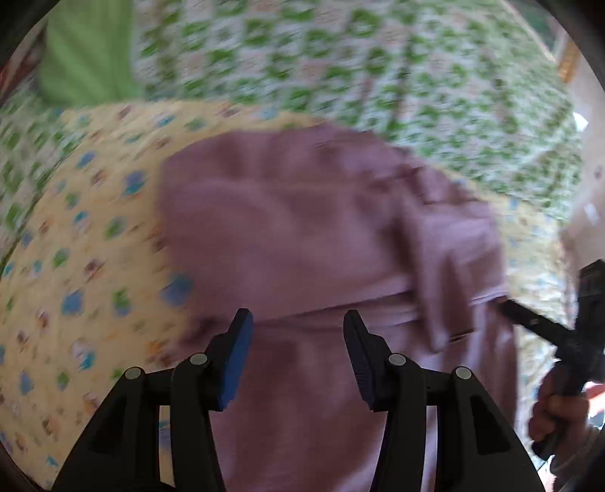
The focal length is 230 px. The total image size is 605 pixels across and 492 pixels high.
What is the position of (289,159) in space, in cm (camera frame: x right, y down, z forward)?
(-1.1, -12.0, 28.2)

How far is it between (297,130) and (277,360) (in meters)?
0.308

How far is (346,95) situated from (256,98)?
0.140 meters

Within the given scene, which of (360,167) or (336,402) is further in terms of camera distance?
(360,167)

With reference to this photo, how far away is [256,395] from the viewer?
16.1 cm

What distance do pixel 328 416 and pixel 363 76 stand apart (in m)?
0.378

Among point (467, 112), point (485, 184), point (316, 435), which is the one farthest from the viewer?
point (485, 184)

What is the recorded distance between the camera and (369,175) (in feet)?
0.951

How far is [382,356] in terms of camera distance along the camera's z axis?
0.254 feet

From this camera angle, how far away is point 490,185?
0.902 ft

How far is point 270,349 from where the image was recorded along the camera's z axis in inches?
7.20

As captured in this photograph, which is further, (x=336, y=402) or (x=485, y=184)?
(x=485, y=184)

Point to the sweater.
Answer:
[303,227]

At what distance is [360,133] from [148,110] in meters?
0.391

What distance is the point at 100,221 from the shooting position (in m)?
0.238

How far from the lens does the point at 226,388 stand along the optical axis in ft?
0.220

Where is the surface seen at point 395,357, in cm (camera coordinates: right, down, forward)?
(3.6, 3.8, 7.4)

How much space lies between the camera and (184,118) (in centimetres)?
31.6
